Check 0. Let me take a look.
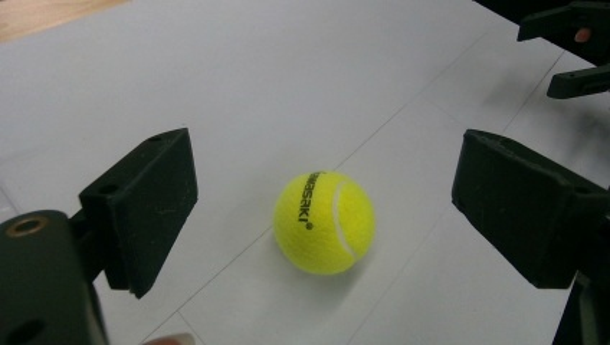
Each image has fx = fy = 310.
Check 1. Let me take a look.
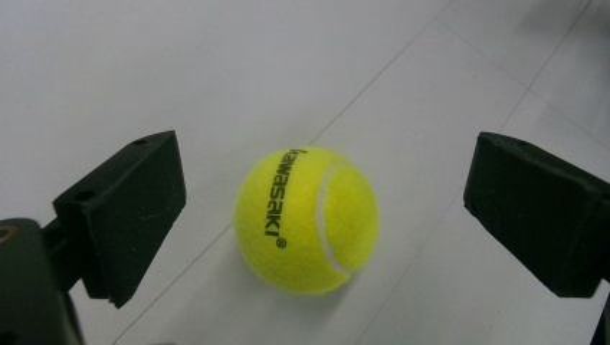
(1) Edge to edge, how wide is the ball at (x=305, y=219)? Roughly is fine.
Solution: 60 mm
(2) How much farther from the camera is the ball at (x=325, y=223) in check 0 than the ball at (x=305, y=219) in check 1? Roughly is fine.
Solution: 60 mm
